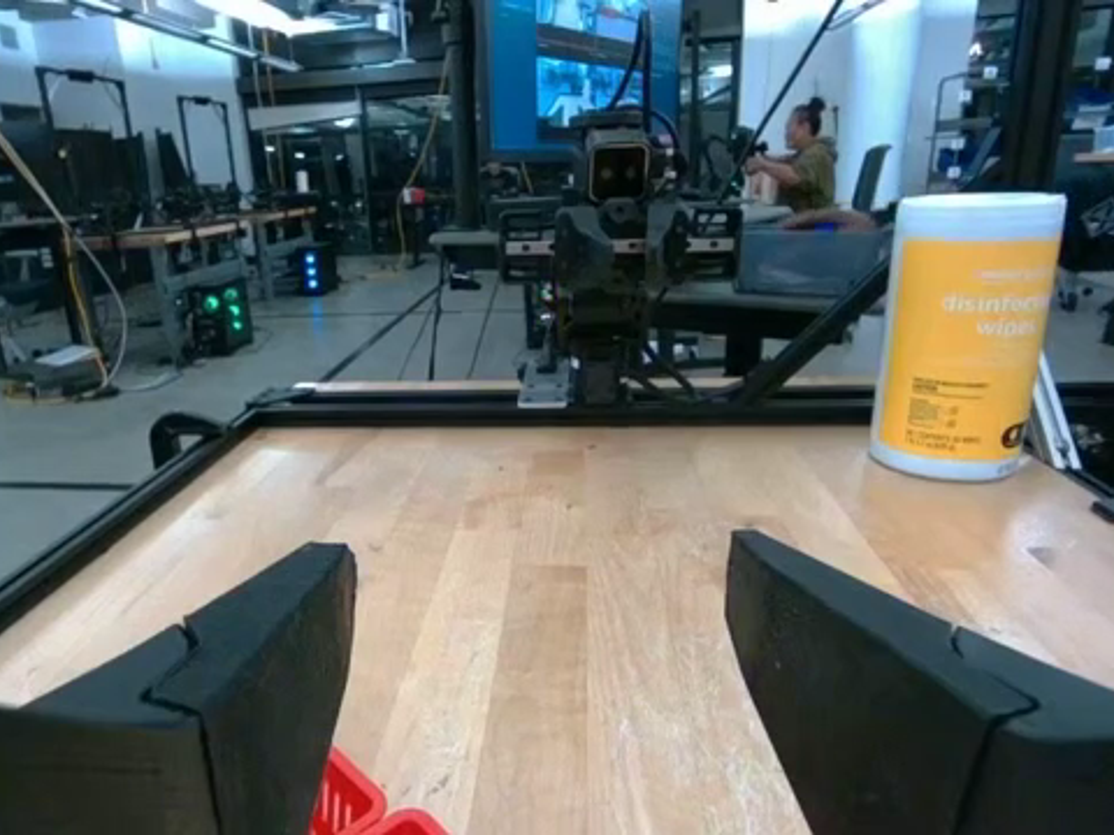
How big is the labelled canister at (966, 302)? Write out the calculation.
Actual size ≈ 21.1 cm
Opposite edges: (938, 479), (984, 195)
Size in pixels = sqrt((984 - 938)^2 + (479 - 195)^2) = 288 px
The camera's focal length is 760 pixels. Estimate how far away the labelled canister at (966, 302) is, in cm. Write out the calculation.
Depth = focal length * actual size / size in pixels = 760 * 21.1 / 288 = 55.7 cm
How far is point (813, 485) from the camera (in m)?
0.58
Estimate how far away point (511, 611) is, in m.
0.44
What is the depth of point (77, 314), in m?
4.32
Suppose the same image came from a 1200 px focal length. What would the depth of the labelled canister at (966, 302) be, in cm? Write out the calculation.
Depth = focal length * actual size / size in pixels = 1200 * 21.1 / 288 = 87.9 cm
